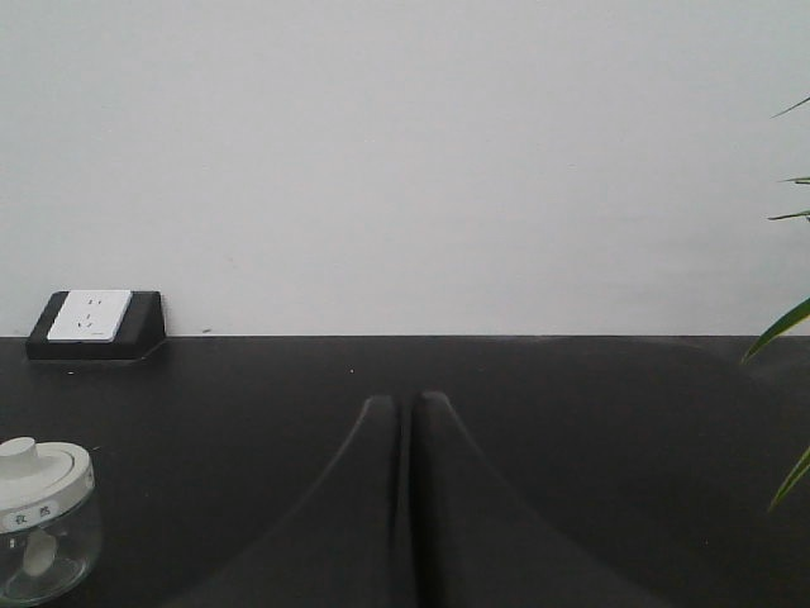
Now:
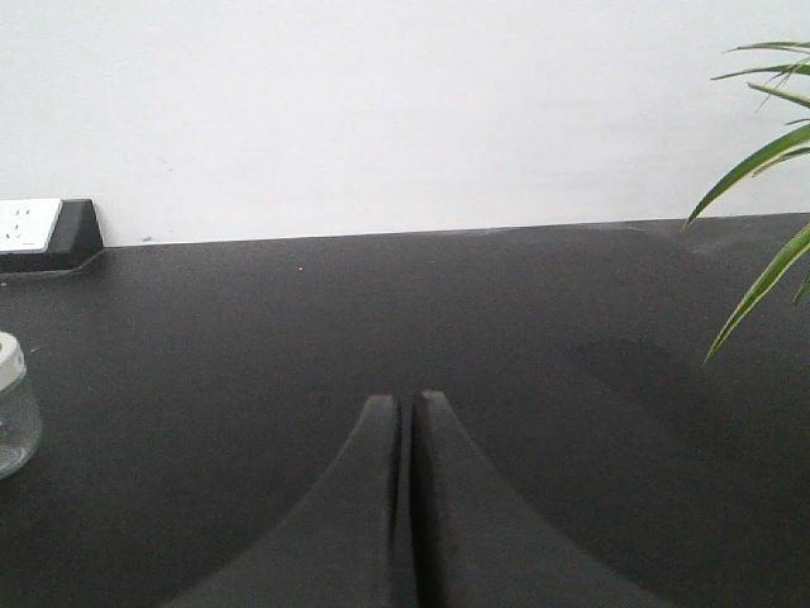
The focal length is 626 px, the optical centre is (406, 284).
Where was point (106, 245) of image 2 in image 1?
[169, 334]
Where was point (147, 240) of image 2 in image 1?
[207, 331]
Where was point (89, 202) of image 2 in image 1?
[156, 294]
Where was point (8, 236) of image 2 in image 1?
[79, 325]
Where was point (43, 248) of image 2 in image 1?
[111, 339]
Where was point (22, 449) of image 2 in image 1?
[82, 562]
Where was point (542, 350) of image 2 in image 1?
[595, 482]
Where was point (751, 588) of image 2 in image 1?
out of view
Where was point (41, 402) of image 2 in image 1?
[100, 506]
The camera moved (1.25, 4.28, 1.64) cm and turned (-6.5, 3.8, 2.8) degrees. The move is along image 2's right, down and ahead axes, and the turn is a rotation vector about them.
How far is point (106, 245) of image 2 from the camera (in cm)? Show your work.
Same point in image 1: (169, 334)
Lens distortion: small
With the camera's turn undone = (169, 334) rotated by (6.5, -3.8, -2.8) degrees = (122, 276)
Disparity in y = 276 - 245 = 31 px
Pixels from centre = 276 - 284 = -8 px
Depth = (focal length × move down - pixels from centre × move ahead) / disparity = (626 × 4.28 - (-8) × 1.64) / 31 = (2679.28 - (-13.12)) / 31 = 2692.4 / 31 = 86.9 cm
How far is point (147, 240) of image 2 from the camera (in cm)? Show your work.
Same point in image 1: (207, 331)
Lens distortion: small
With the camera's turn undone = (207, 331) rotated by (6.5, -3.8, -2.8) degrees = (162, 271)
Disparity in y = 271 - 240 = 31 px
Pixels from centre = 271 - 284 = -13 px
Depth = (focal length × move down - pixels from centre × move ahead) / disparity = (626 × 4.28 - (-13) × 1.64) / 31 = (2679.28 - (-21.32)) / 31 = 2700.6 / 31 = 87.1 cm
